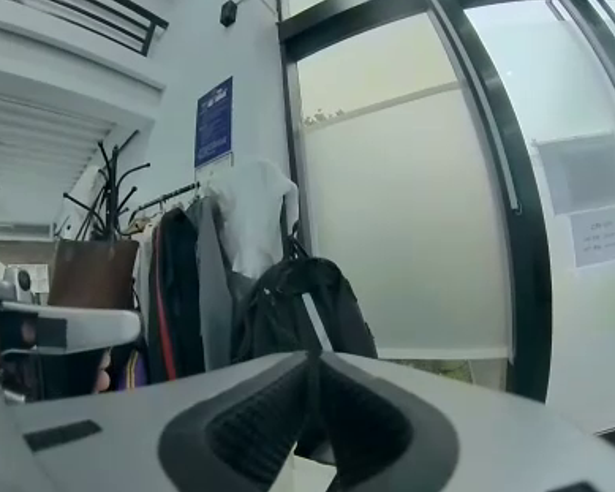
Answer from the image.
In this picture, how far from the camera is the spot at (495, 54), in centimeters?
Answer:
74 centimeters
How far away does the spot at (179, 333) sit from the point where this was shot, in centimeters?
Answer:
70 centimeters
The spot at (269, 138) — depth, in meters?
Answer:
1.06 meters
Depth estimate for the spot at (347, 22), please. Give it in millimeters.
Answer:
1089 millimeters
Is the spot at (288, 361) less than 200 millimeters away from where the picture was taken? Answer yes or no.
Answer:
yes
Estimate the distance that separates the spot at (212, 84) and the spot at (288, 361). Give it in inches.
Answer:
60 inches
